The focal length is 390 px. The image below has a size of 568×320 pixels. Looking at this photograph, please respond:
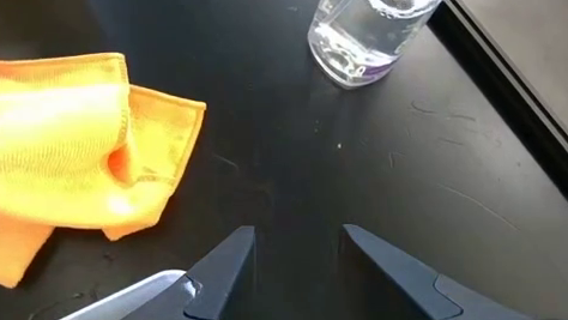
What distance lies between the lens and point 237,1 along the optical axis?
0.375m

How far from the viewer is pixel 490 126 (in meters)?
0.373

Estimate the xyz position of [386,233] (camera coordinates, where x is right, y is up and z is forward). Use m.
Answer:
(0.080, -0.057, 0.306)

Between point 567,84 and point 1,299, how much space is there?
2014 mm

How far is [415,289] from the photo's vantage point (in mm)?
70

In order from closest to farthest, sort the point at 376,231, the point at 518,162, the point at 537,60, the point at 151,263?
the point at 151,263
the point at 376,231
the point at 518,162
the point at 537,60

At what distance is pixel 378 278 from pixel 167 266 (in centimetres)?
21.3

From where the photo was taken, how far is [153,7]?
35.3 cm

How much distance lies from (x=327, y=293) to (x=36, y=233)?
19.6 cm

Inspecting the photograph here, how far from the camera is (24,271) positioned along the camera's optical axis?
0.231 meters

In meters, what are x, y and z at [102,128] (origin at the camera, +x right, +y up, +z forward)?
(-0.107, 0.018, 0.228)

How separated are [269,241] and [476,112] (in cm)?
23.7

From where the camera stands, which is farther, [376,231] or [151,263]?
[376,231]

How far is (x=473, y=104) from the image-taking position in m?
0.380

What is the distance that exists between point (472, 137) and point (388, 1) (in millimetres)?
159

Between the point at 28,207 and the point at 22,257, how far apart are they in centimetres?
4.9

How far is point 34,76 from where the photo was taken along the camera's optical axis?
0.269m

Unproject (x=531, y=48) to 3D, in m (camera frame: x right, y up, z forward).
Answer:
(1.050, 0.471, 1.712)

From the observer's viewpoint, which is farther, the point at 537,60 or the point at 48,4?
the point at 537,60

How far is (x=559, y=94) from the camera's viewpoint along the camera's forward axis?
64.45 inches

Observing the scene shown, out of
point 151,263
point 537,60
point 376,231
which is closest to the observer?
point 151,263

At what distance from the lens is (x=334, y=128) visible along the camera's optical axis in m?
0.337

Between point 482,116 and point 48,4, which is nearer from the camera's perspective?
point 48,4
